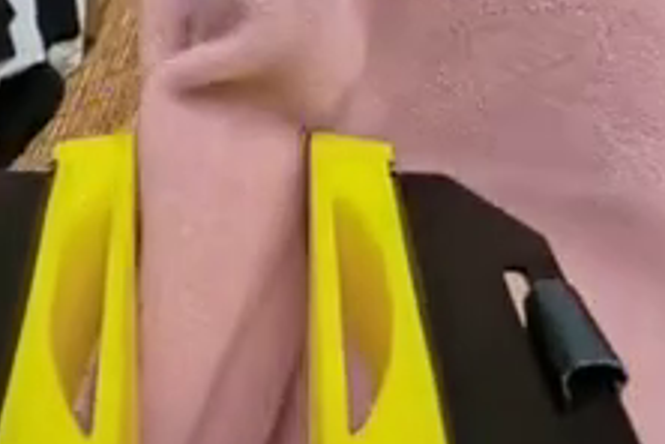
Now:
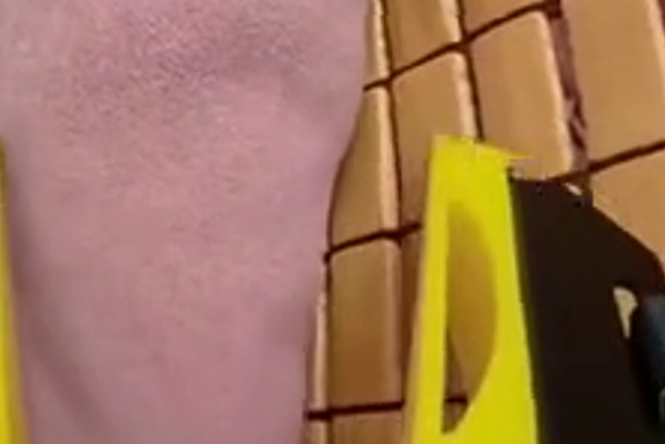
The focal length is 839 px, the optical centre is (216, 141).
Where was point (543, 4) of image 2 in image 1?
out of view
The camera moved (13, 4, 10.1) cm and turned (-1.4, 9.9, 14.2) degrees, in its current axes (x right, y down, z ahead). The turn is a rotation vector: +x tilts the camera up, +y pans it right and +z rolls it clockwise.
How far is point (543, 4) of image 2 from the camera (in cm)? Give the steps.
In image 1: out of view, so can't triangulate
Depth by eye ≈ 18.0 cm
